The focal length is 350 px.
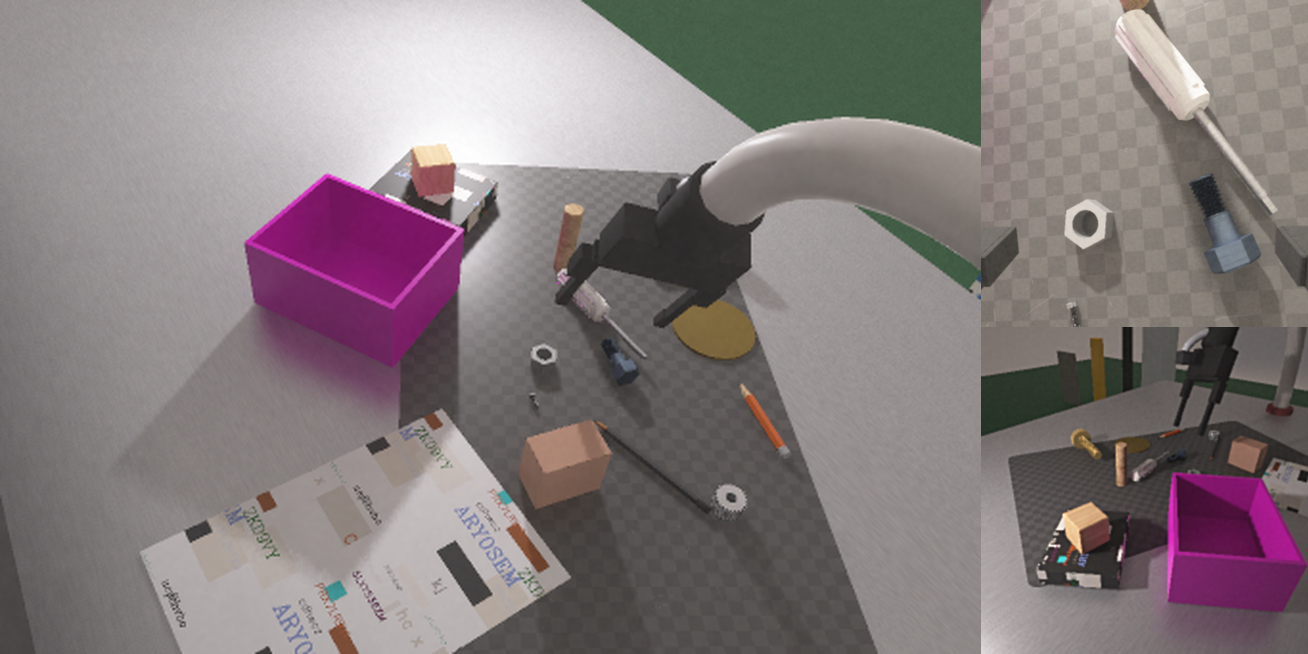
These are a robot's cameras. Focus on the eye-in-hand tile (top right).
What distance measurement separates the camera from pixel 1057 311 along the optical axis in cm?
22.0

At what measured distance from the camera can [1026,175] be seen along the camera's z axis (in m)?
0.238

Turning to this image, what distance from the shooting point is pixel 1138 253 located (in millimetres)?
213

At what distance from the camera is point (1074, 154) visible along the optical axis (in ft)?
0.761

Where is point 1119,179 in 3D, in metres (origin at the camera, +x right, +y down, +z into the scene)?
(-0.016, 0.010, 0.222)

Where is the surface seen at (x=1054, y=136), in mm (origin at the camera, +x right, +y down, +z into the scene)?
(-61, -18, 237)

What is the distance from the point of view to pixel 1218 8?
22.2 centimetres

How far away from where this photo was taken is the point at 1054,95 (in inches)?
9.51

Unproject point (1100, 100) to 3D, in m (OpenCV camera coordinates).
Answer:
(-0.029, -0.042, 0.233)

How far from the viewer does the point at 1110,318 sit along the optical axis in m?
0.211

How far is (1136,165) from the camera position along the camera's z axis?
0.724 feet

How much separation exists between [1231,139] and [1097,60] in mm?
106

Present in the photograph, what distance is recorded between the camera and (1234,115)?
0.211m
